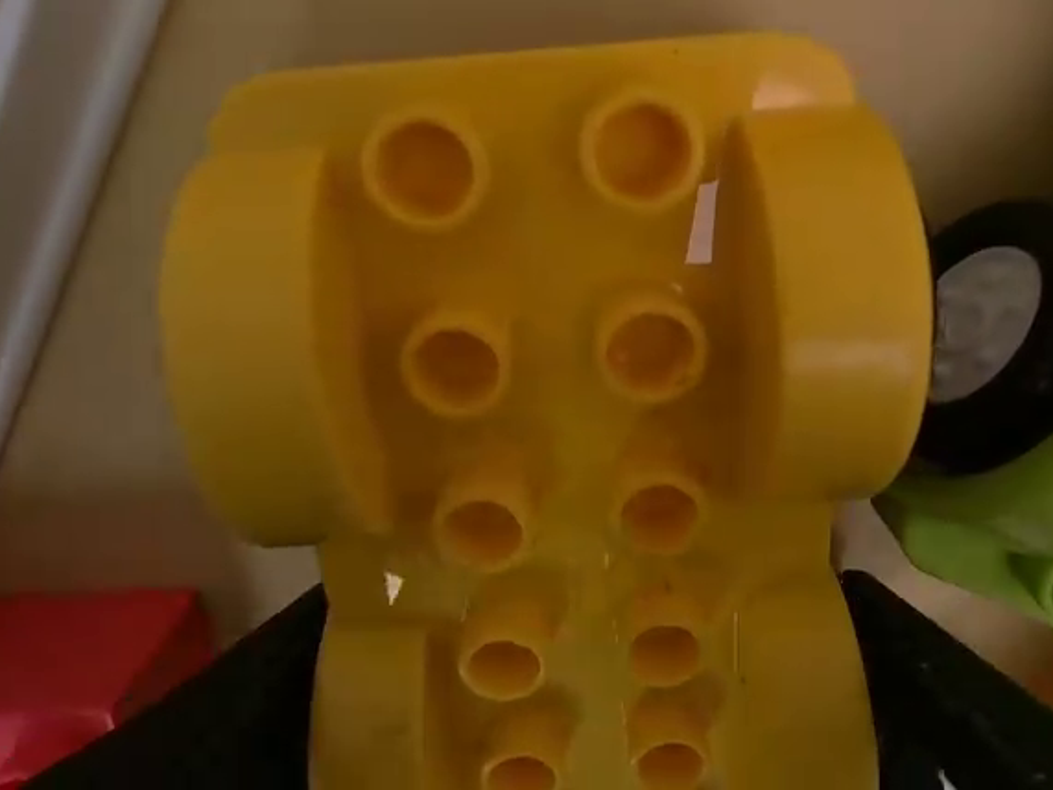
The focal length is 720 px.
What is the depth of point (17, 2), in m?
0.058
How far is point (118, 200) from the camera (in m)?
0.078
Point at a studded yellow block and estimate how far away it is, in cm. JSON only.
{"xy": [559, 292], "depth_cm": 6.0}
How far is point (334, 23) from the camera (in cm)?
7.2
